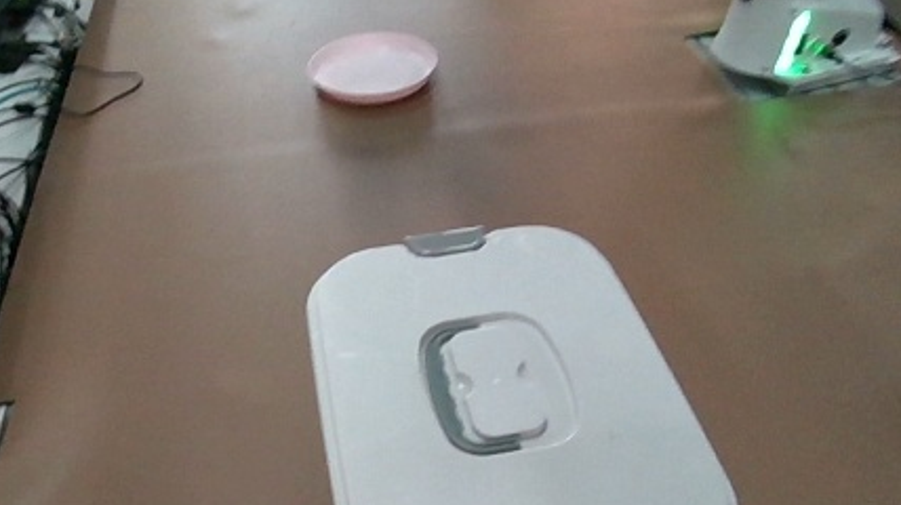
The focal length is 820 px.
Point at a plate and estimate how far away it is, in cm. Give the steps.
Pixel: (367, 68)
Opposite edges: (308, 68), (434, 68)
Size in pixels = 434 - 308 = 126 px
Physical size ≈ 18.0 cm
Depth = focal length · physical size / size in pixels = 820 · 18.0 / 126 = 117.1 cm
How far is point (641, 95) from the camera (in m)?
1.08
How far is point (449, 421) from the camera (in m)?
0.53
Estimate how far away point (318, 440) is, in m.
0.73
